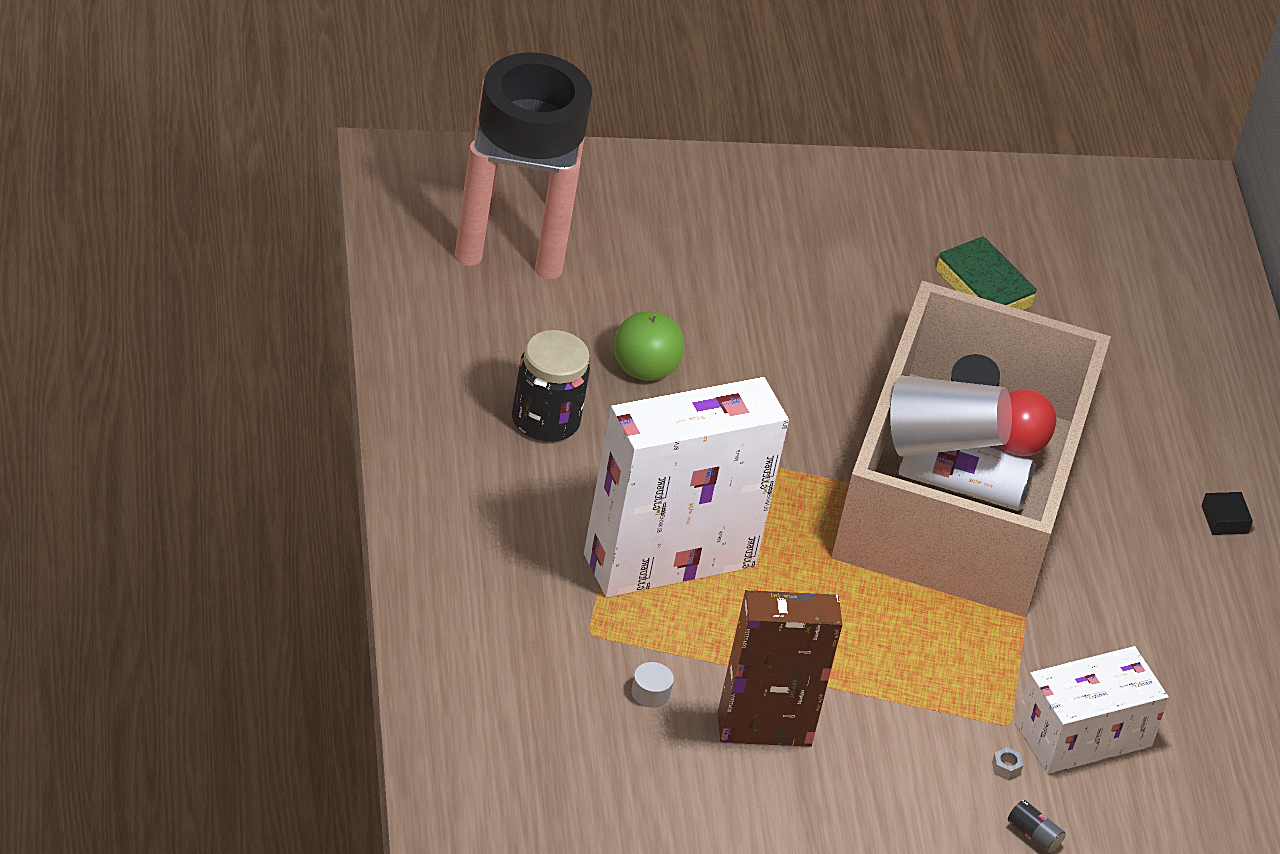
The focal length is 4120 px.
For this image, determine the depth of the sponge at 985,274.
4.36 m
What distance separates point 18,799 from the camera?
4.55 m
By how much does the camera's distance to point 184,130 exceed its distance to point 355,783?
0.74 m
